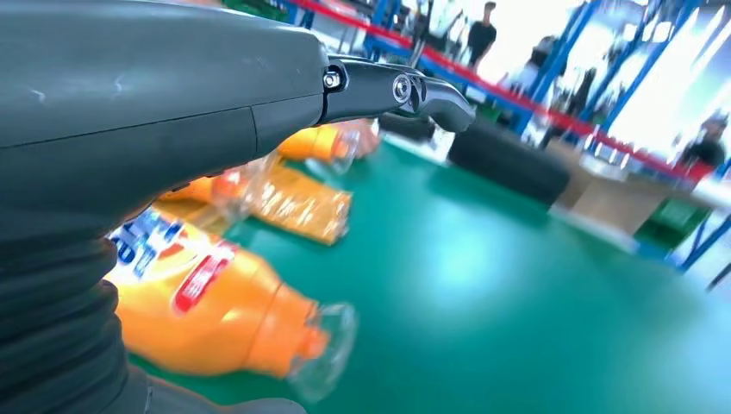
The z-distance from the camera to pixel (631, 217) is 92 centimeters.
